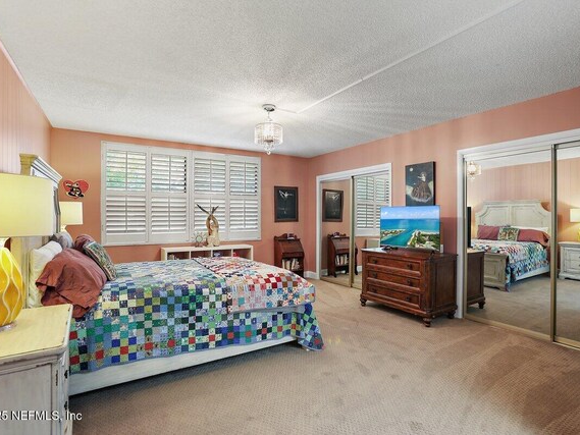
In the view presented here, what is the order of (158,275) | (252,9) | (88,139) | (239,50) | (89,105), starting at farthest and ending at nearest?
(88,139) > (89,105) > (158,275) > (239,50) > (252,9)

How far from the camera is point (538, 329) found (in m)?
3.34

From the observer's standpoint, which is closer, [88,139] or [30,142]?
[30,142]

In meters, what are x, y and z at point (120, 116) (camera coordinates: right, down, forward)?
(-2.12, -1.27, 3.97)

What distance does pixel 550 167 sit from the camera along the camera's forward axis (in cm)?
323

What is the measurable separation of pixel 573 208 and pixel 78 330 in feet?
14.8

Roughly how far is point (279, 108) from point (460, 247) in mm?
2817

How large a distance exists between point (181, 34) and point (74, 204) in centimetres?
263

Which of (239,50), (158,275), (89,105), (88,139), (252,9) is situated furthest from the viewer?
(88,139)

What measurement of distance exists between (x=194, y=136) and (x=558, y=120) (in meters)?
4.59

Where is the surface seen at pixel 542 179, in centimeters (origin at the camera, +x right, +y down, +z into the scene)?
(272, -41, 331)

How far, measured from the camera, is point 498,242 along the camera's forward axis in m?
3.83

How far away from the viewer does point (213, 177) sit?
5.65 m

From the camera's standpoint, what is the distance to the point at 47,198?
1.52 m

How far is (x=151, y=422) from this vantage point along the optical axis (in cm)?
196

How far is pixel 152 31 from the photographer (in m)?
2.15

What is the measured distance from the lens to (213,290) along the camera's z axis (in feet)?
8.63

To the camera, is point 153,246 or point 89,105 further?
point 153,246

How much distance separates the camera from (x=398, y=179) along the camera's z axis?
15.5ft

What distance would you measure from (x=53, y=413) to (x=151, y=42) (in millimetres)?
2295

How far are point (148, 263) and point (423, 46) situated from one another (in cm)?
348

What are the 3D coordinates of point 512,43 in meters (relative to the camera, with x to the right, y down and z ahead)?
(1.62, -1.27, 2.24)
